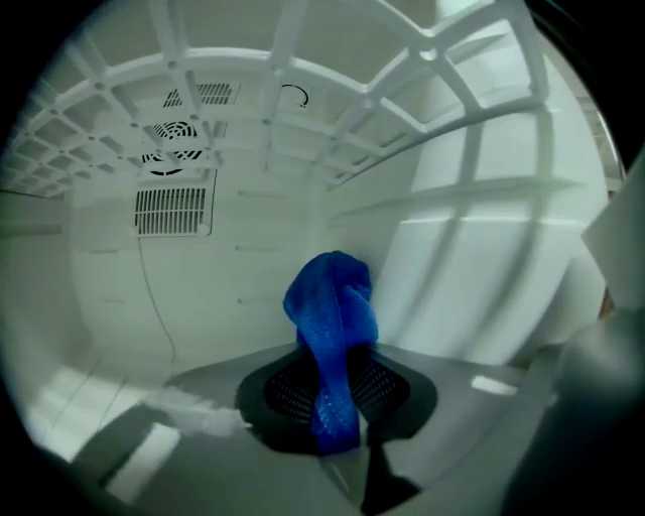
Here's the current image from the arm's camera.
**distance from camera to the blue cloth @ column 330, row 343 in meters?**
0.084

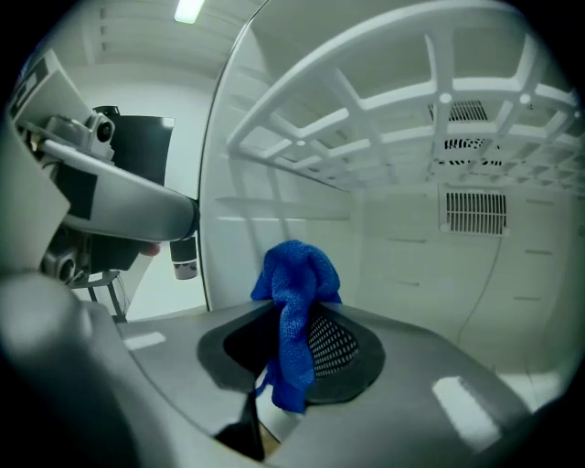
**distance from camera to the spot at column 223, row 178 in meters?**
0.077

